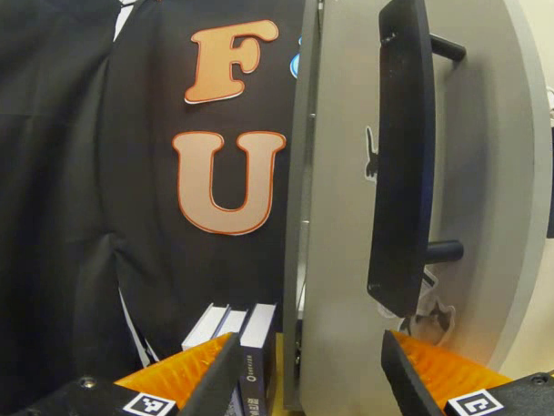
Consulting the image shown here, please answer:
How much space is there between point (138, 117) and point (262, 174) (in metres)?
0.431

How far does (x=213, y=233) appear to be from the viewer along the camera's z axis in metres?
0.792

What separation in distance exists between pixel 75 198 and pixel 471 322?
837mm

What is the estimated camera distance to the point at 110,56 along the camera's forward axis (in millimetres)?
719

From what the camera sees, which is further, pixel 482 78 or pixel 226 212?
pixel 226 212

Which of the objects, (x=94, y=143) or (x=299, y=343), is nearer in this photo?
(x=299, y=343)

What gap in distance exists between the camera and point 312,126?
1.000 feet

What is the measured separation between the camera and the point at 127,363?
72.7cm

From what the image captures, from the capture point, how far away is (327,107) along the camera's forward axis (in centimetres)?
26.9

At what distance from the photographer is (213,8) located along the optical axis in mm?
747

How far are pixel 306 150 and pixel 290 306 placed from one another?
0.204 meters

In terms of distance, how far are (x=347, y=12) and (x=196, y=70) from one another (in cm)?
65.8

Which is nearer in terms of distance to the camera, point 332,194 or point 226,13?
point 332,194

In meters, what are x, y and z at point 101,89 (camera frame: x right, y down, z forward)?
(-0.551, -0.395, 0.704)

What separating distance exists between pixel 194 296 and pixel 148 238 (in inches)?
9.41

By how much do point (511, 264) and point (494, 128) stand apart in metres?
0.062

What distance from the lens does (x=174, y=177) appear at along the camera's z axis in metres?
0.790

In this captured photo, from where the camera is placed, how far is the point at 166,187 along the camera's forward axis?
0.797 meters

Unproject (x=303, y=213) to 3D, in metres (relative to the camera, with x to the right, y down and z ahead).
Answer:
(0.028, 0.007, 0.314)

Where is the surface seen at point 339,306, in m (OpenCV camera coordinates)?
(0.053, 0.098, 0.237)

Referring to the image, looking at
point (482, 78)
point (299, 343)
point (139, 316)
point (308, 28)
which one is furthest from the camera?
point (139, 316)

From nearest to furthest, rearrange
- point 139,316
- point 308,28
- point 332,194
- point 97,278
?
point 332,194, point 308,28, point 97,278, point 139,316

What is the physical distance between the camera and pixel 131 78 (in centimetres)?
75.0
